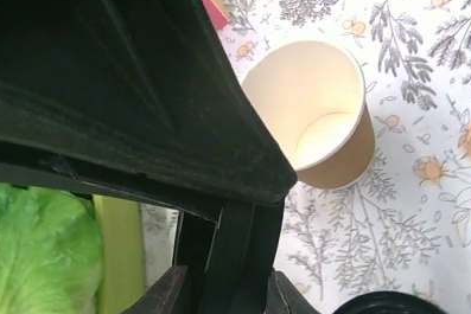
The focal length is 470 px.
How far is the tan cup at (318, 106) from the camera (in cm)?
31.9
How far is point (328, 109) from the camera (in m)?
0.361
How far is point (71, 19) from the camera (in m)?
0.099
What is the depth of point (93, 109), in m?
0.096
